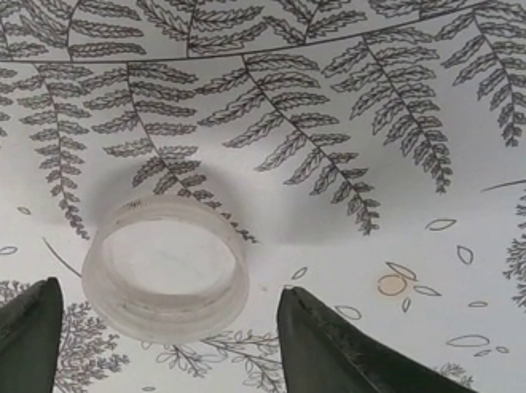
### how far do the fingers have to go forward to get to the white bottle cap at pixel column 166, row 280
About 0.6 inches.

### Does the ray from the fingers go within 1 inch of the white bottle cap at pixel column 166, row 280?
Yep.

